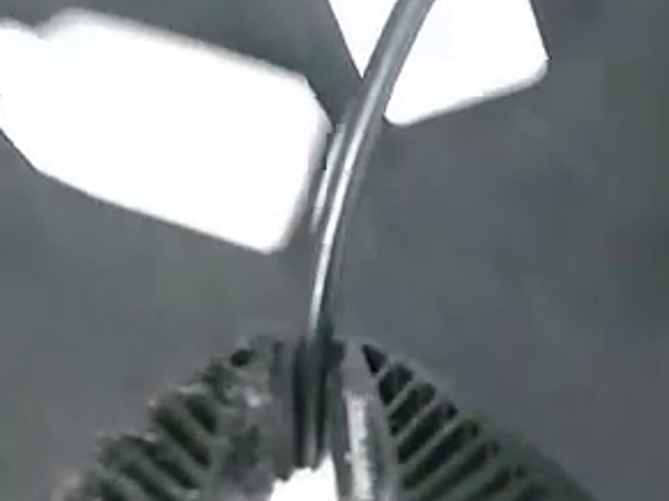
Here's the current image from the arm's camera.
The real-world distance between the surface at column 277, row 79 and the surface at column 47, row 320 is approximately 8.3 centimetres.
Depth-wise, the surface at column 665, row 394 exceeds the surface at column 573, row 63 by 3.6 centimetres.
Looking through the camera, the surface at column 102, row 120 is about 18.0 centimetres away.
